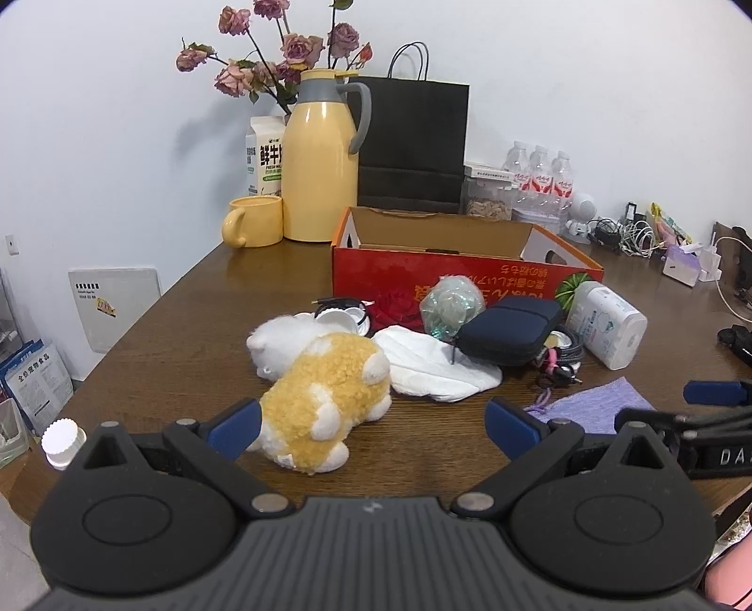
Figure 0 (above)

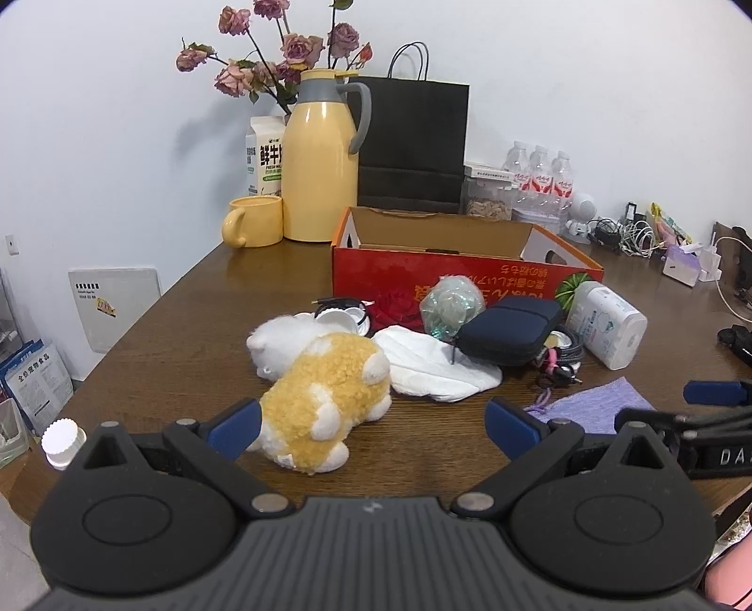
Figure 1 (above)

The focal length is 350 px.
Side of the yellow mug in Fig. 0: left.
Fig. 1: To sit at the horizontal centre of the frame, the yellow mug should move right.
